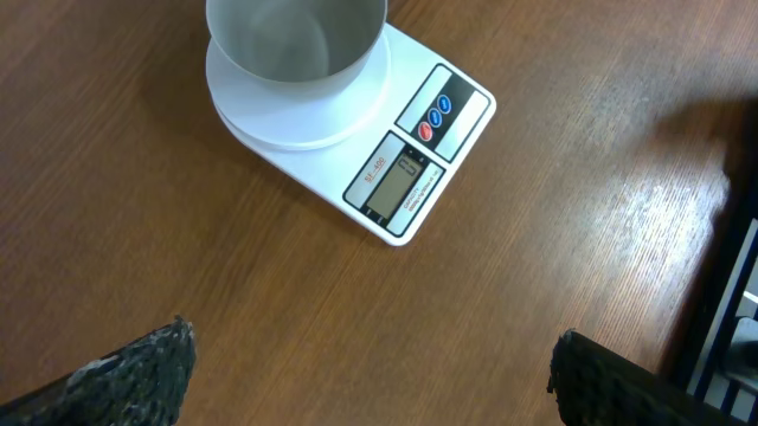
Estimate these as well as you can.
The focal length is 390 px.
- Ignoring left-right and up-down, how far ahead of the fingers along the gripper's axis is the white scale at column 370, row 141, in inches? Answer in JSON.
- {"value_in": 8.9}
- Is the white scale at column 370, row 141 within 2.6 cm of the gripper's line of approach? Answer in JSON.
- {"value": true}
